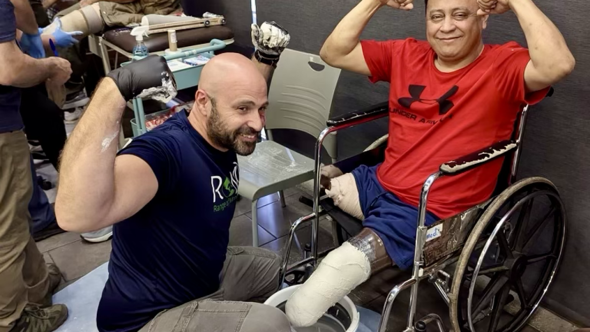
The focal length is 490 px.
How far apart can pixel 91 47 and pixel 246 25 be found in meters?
1.23

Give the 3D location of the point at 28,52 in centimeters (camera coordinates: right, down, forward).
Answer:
(-111, -48, 207)

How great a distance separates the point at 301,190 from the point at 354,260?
1.48 metres

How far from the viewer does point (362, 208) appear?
176 centimetres

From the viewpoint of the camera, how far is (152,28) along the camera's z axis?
2666mm

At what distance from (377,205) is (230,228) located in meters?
1.11

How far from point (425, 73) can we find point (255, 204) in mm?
829

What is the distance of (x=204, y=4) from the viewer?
3373 mm

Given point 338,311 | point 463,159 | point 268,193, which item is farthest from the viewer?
point 268,193

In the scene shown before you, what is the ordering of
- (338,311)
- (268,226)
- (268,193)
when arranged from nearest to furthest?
1. (338,311)
2. (268,193)
3. (268,226)

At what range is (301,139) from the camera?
2.92 meters

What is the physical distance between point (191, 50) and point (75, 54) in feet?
6.35

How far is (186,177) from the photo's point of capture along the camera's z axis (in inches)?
50.1

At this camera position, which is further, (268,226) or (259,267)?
(268,226)

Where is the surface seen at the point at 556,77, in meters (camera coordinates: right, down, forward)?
(0.75, -0.25, 1.42)

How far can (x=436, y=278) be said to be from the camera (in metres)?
1.60

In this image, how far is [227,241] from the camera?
1.53 meters

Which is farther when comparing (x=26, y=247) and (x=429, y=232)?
(x=26, y=247)

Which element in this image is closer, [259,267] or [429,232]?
[429,232]

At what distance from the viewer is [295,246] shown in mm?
2479

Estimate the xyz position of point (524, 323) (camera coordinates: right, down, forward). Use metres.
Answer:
(0.86, 0.59, 1.85)

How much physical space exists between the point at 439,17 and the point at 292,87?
3.05 ft

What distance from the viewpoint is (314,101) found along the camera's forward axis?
2271 mm
